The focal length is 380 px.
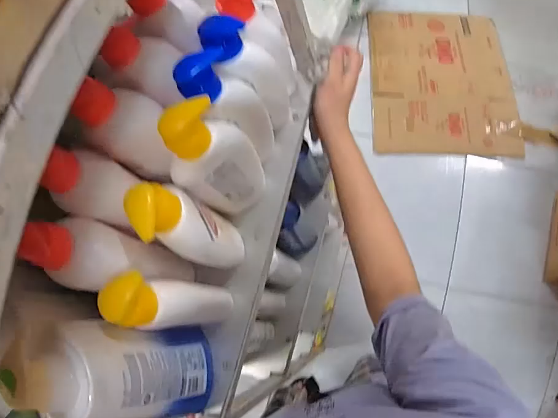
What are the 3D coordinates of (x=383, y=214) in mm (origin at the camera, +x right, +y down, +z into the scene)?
(111, 6, 390)

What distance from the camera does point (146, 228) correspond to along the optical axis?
22.7cm

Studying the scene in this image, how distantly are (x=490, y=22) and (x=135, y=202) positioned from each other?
1.764 metres

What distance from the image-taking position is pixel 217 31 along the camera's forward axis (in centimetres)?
26.9

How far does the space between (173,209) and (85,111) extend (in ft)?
0.337

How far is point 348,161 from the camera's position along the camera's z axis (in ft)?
1.342

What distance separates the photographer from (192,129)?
254 millimetres

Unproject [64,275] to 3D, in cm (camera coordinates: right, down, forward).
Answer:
(-15.1, 4.8, 23.2)

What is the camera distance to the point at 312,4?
1368mm

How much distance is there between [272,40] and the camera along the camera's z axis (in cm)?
31.3

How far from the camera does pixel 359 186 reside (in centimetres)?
40.2

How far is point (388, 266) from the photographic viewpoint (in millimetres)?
365

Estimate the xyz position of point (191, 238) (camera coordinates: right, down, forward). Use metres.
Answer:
(-0.063, 0.021, 0.269)

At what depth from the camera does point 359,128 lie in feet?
4.537

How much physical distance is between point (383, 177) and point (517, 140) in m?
0.575

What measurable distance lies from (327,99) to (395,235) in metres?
0.166
